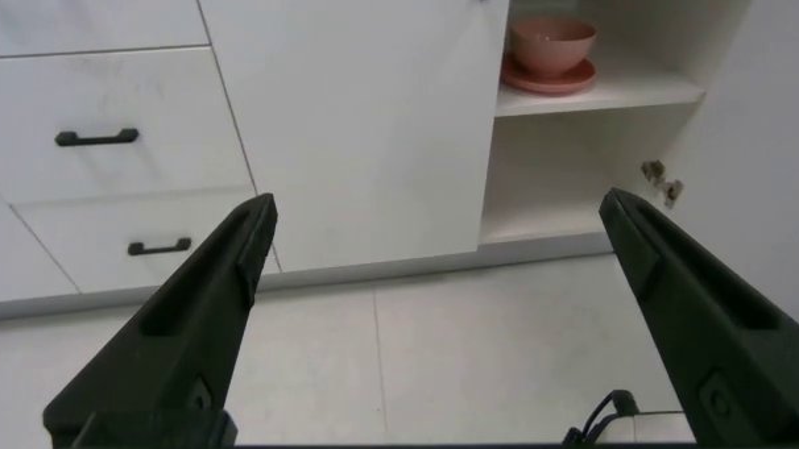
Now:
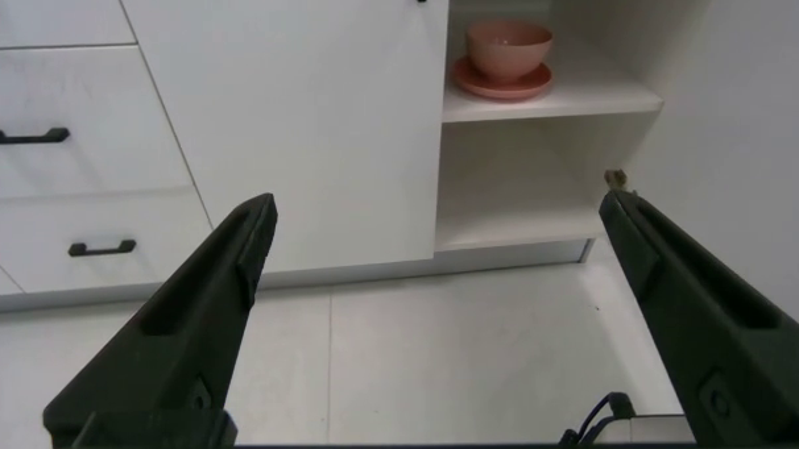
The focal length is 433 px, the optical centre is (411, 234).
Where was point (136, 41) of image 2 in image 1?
[210, 42]
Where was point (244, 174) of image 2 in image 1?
[303, 170]
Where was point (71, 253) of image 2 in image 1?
[130, 252]
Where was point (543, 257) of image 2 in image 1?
[580, 249]
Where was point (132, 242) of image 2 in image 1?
[188, 241]
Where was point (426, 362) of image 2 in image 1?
[475, 353]
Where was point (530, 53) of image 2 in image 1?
[574, 48]
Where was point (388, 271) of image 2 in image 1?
[429, 266]
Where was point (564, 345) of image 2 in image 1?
[608, 334]
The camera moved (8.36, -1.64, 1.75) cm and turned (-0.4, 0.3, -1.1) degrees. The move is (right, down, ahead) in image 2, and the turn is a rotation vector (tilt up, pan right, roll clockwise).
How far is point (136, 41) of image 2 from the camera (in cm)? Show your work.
Same point in image 1: (210, 42)
Lens distortion: small
Corrected for the turn = (210, 42) rotated by (0.4, -0.3, 1.1) degrees = (210, 34)
Disparity in x = 210 − 136 = 74 px
Pixels from centre = 210 − 411 = -201 px
Depth = (focal length × move right − pixels from centre × move ahead) / disparity = (433 × 8.36 − (-201) × 1.75) / 74 = (3619.88 − (-351.75)) / 74 = 3971.63 / 74 = 53.7 cm
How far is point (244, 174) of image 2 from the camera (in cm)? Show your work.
Same point in image 1: (303, 170)
Lens distortion: small
Corrected for the turn = (303, 170) rotated by (0.4, -0.3, 1.1) degrees = (302, 165)
Disparity in x = 302 − 244 = 58 px
Pixels from centre = 302 − 411 = -109 px
Depth = (focal length × move right − pixels from centre × move ahead) / disparity = (433 × 8.36 − (-109) × 1.75) / 58 = (3619.88 − (-190.75)) / 58 = 3810.63 / 58 = 65.7 cm
